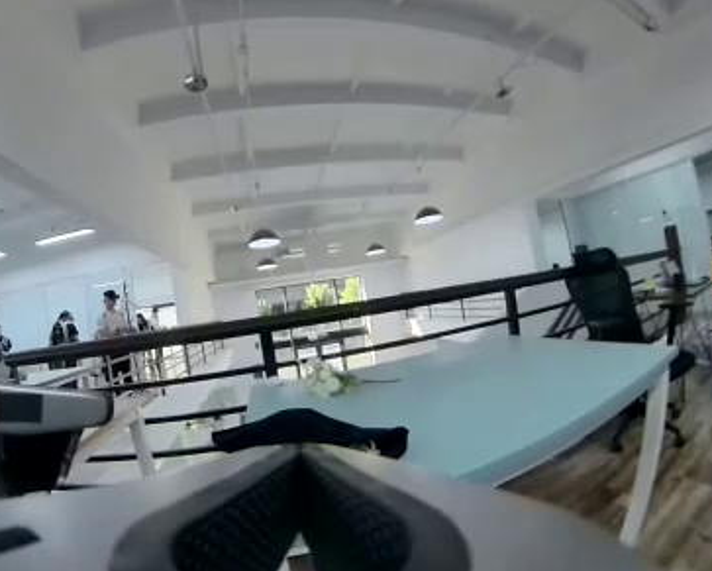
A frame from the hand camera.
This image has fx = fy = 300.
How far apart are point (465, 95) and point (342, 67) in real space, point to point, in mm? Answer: It comes to 2124 mm.
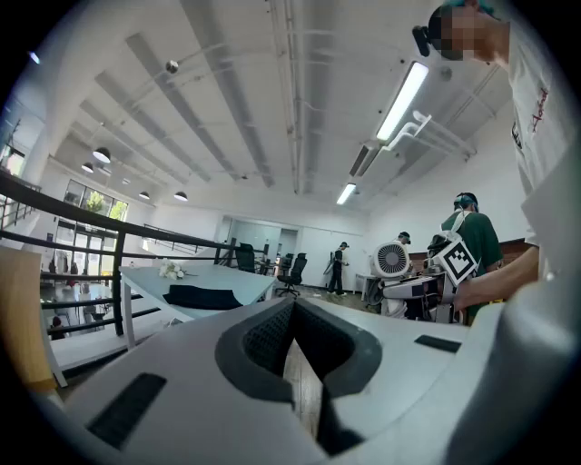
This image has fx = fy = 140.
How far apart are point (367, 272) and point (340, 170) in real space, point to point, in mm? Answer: It comes to 3602 mm.
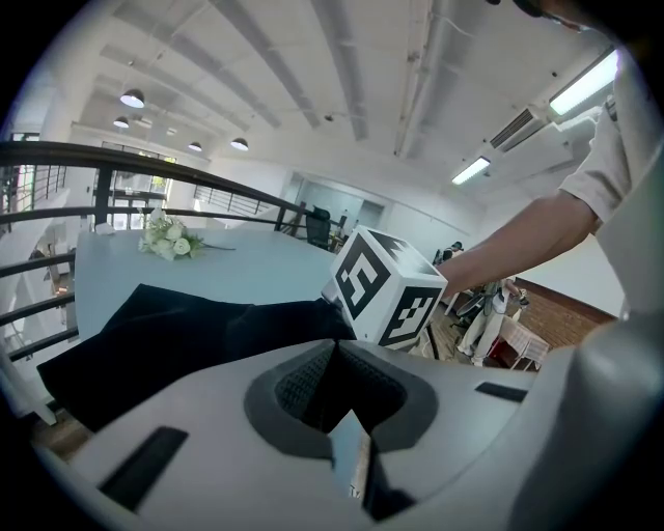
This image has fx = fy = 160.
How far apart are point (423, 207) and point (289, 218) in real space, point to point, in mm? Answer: It comes to 3674 mm.
